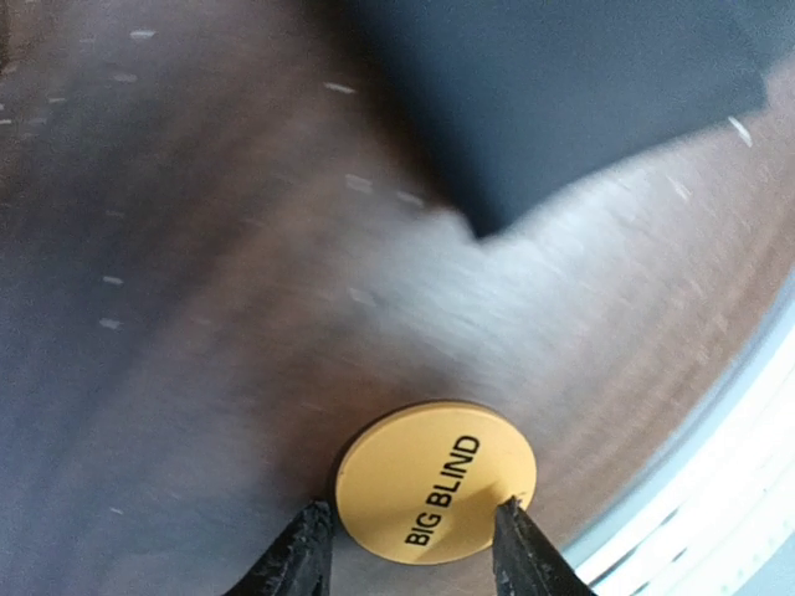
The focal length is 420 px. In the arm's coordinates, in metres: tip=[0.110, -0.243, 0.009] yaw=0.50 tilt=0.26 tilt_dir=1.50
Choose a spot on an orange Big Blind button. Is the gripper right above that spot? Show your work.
Orange Big Blind button: at (424, 478)
Spot straight below the gripper: (413, 523)
Error right in the image ~ 0.003 m
Error up in the image ~ 0.016 m
Image right, in the arm's axes = (cos(yaw), sin(yaw)) = (cos(0.50), sin(0.50)) = (0.878, 0.479)
Image up, in the arm's axes = (-sin(yaw), cos(yaw)) = (-0.479, 0.878)
Move = error right * image right + error up * image up = 0.003 * (0.878, 0.479) + 0.016 * (-0.479, 0.878) = (-0.005, 0.015) m
Goal = tip + move = (0.110, -0.243) + (-0.005, 0.015) = (0.105, -0.228) m
Length of the move = sqrt((-0.005)**2 + 0.015**2) = 0.016 m
Lined up (within 0.02 m)? 0.016 < 0.02, so yes
